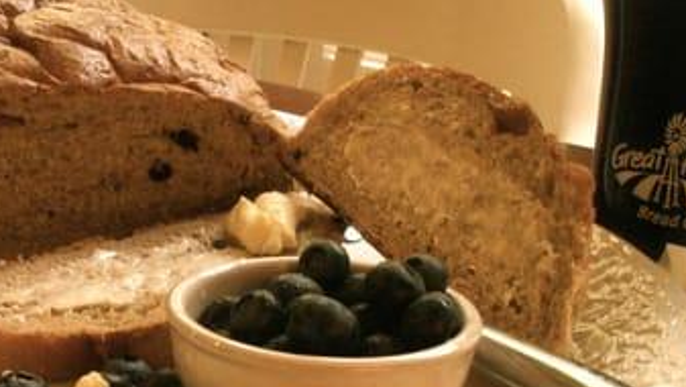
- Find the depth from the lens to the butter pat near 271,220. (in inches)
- 26.3 in
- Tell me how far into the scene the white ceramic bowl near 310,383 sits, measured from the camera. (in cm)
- 52.3 cm
